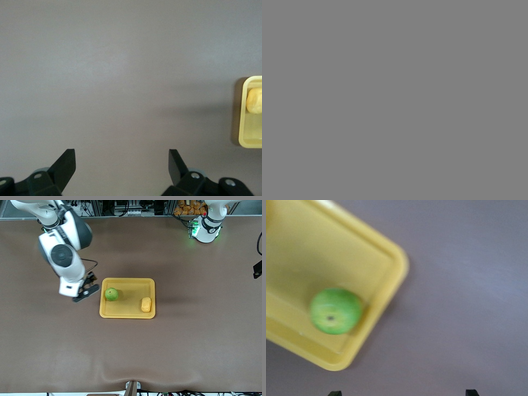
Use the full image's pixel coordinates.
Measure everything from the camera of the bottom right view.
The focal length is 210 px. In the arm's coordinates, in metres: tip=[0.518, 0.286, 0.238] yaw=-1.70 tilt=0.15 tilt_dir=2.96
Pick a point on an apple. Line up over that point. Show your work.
Apple: pixel (336, 311)
Where the gripper would land: (411, 316)
Offset right in the image ≈ -0.112 m
Offset up in the image ≈ 0.030 m
Image right, in the arm's axes = (cos(yaw), sin(yaw)) = (cos(-1.70), sin(-1.70)) = (-0.129, -0.992)
Image up, in the arm's axes = (-sin(yaw), cos(yaw)) = (0.992, -0.129)
Move = offset right · image right + offset up · image up = -0.112 · (-0.129, -0.992) + 0.030 · (0.992, -0.129) = (0.044, 0.107) m
New position = tip + move = (0.518, 0.286) + (0.044, 0.107) = (0.562, 0.393) m
Length of the move = √(0.044² + 0.107²) = 0.116 m
Lined up before moving (within 0.02 m)? 0.116 ≥ 0.02, so no
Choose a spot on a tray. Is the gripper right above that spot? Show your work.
Tray: pixel (304, 252)
Where the gripper would land: (411, 316)
Offset right in the image ≈ -0.186 m
Offset up in the image ≈ 0.118 m
Image right, in the arm's axes = (cos(yaw), sin(yaw)) = (cos(-1.70), sin(-1.70)) = (-0.129, -0.992)
Image up, in the arm's axes = (-sin(yaw), cos(yaw)) = (0.992, -0.129)
Move = offset right · image right + offset up · image up = -0.186 · (-0.129, -0.992) + 0.118 · (0.992, -0.129) = (0.141, 0.169) m
New position = tip + move = (0.518, 0.286) + (0.141, 0.169) = (0.659, 0.455) m
Length of the move = √(0.141² + 0.169²) = 0.220 m
Lined up (within 0.02 m)? 0.220 ≥ 0.02, so no
